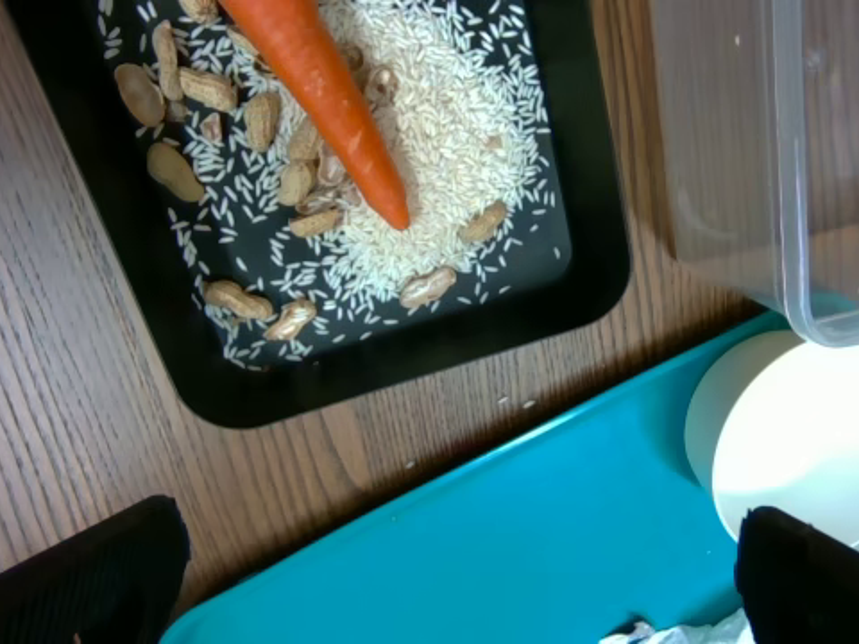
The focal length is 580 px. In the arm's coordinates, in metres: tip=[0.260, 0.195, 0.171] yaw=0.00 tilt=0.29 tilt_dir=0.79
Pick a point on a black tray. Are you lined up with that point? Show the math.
Black tray: pixel (240, 399)
Spot straight below the gripper: (382, 301)
Error right in the image ≈ -0.061 m
Error up in the image ≈ -0.037 m
Image right, in the arm's axes = (cos(yaw), sin(yaw)) = (cos(0.00), sin(0.00)) = (1.000, 0.000)
Image up, in the arm's axes = (-sin(yaw), cos(yaw)) = (0.000, 1.000)
Move = error right · image right + error up · image up = -0.061 · (1.000, 0.000) + (-0.037) · (0.000, 1.000) = (-0.061, -0.037) m
Target = tip + move = (0.260, 0.195) + (-0.061, -0.037) = (0.199, 0.158) m
Length of the move = √((-0.061)² + (-0.037)²) = 0.071 m
Lined up (within 0.02 m)? 0.071 ≥ 0.02, so no
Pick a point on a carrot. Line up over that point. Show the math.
Carrot: pixel (292, 59)
Spot straight below the gripper: (382, 301)
Error right in the image ≈ -0.031 m
Error up in the image ≈ 0.094 m
Image right, in the arm's axes = (cos(yaw), sin(yaw)) = (cos(0.00), sin(0.00)) = (1.000, 0.000)
Image up, in the arm's axes = (-sin(yaw), cos(yaw)) = (0.000, 1.000)
Move = error right · image right + error up · image up = -0.031 · (1.000, 0.000) + 0.094 · (0.000, 1.000) = (-0.031, 0.094) m
Target = tip + move = (0.260, 0.195) + (-0.031, 0.094) = (0.229, 0.289) m
Length of the move = √((-0.031)² + 0.094²) = 0.099 m
Already lined up (within 0.02 m)? 0.099 ≥ 0.02, so no
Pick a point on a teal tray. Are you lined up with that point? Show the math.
Teal tray: pixel (562, 539)
Spot straight below the gripper: (382, 301)
Error right in the image ≈ 0.094 m
Error up in the image ≈ -0.136 m
Image right, in the arm's axes = (cos(yaw), sin(yaw)) = (cos(0.00), sin(0.00)) = (1.000, 0.000)
Image up, in the arm's axes = (-sin(yaw), cos(yaw)) = (0.000, 1.000)
Move = error right · image right + error up · image up = 0.094 · (1.000, 0.000) + (-0.136) · (0.000, 1.000) = (0.094, -0.136) m
Target = tip + move = (0.260, 0.195) + (0.094, -0.136) = (0.354, 0.059) m
Length of the move = √(0.094² + (-0.136)²) = 0.165 m
Lined up (within 0.02 m)? 0.165 ≥ 0.02, so no
